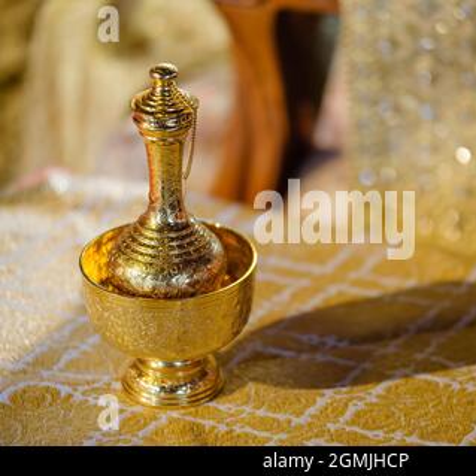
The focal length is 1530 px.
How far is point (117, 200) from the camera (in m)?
1.245
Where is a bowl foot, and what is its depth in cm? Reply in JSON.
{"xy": [172, 382], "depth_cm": 100.0}
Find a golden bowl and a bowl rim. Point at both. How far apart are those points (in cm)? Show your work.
Golden bowl: pixel (170, 324), depth ≈ 95.0 cm
Bowl rim: pixel (178, 299), depth ≈ 94.4 cm
Offset in the image plane ≈ 1.7 cm
Depth offset = 95.0 − 94.4 = 0.6 cm
Straight-line distance = √(offset in the image plane² + depth offset²) = √(1.7² + 0.6²) = 1.8 cm
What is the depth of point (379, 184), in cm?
137.1
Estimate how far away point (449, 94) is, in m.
1.308
